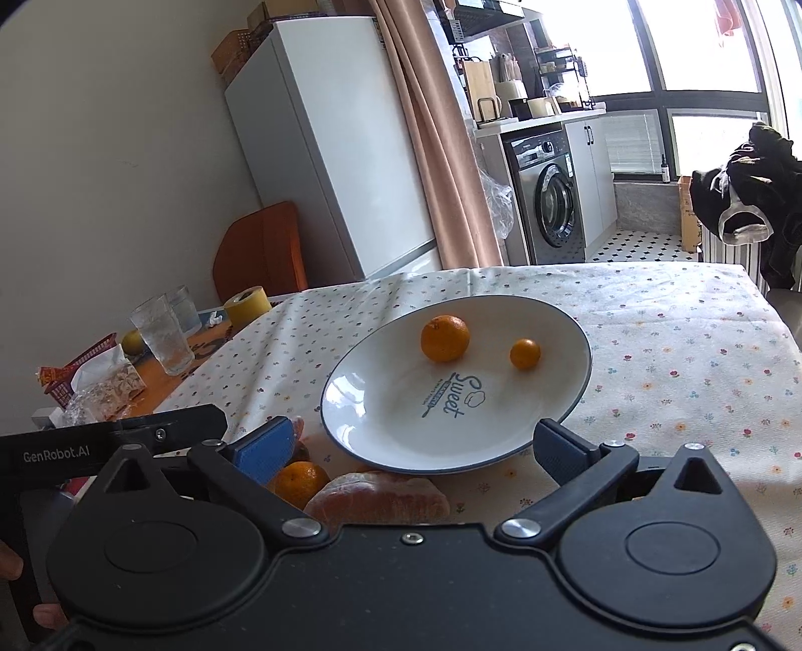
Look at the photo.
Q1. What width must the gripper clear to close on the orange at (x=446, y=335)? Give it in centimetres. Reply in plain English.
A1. The estimated width of the orange at (x=446, y=335) is 4.3 centimetres.

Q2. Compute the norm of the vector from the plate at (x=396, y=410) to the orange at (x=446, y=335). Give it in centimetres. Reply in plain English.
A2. The estimated distance from the orange at (x=446, y=335) to the plate at (x=396, y=410) is 7.6 centimetres.

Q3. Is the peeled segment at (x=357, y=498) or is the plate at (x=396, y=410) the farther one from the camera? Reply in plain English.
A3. Seen from the camera, of the peeled segment at (x=357, y=498) and the plate at (x=396, y=410) the further one is the plate.

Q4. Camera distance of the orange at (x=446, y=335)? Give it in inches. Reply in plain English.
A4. From the viewpoint of this photo, the orange at (x=446, y=335) is 12.5 inches away.

